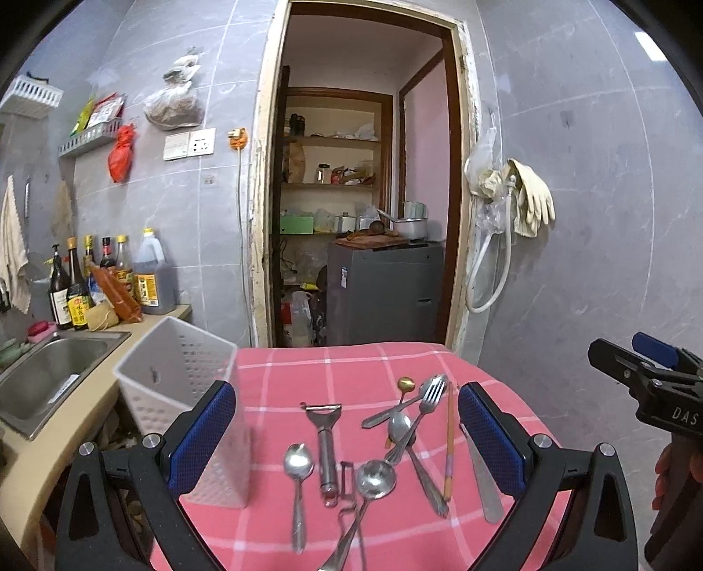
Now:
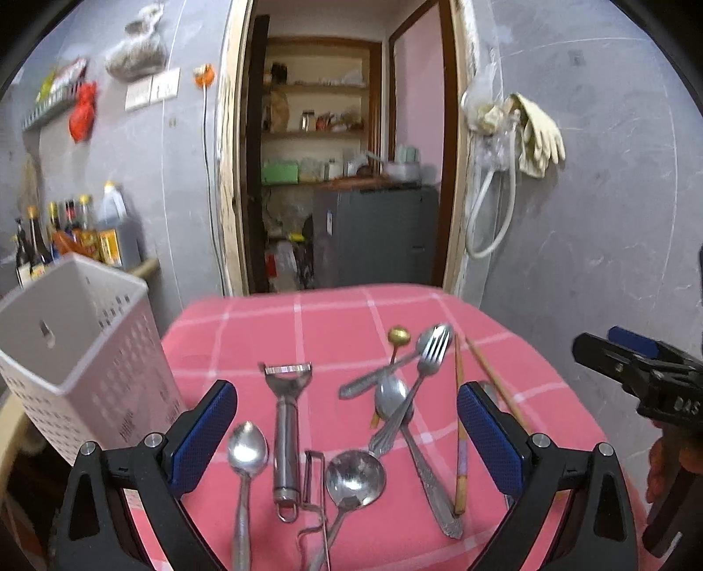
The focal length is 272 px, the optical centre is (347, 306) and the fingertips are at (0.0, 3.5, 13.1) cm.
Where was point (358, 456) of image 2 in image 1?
[378, 463]
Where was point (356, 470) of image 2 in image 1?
[377, 471]
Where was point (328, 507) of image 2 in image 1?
[357, 497]
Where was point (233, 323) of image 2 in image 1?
[275, 370]
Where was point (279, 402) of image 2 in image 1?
[319, 430]
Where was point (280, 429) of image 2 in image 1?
[322, 447]
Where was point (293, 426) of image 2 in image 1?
[330, 445]
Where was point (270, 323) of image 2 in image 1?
[305, 372]
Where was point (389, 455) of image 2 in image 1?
[399, 465]
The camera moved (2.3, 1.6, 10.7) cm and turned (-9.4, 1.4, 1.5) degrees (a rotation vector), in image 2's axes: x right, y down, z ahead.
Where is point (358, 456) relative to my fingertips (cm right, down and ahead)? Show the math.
Match in image 1: (378, 463)
Lens distortion: too large to triangulate
Depth ≈ 17.4 cm
Right of the camera ≈ 0.8 cm
Down from the camera ≈ 10.8 cm
From the fingertips = (right, down, depth) - fingertips = (0.8, 10.8, 17.4) - (0.0, 3.5, 13.1) = (0.8, 7.3, 4.3) cm
Would closing now pinch that exact spot? no
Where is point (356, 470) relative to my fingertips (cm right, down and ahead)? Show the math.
Match in image 1: (377, 471)
Lens distortion: too large to triangulate
Depth ≈ 16.4 cm
Right of the camera ≈ 0.6 cm
Down from the camera ≈ 11.4 cm
From the fingertips = (right, down, depth) - fingertips = (0.6, 11.4, 16.4) - (0.0, 3.5, 13.1) = (0.6, 7.9, 3.3) cm
Would closing now pinch that exact spot? no
